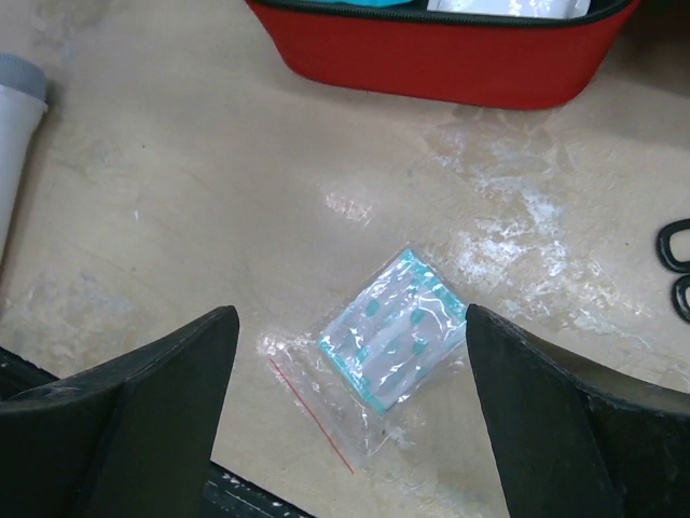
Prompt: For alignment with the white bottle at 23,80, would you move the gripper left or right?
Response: left

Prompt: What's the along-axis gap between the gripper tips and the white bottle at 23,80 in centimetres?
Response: 24.2 cm

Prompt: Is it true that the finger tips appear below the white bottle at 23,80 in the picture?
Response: yes

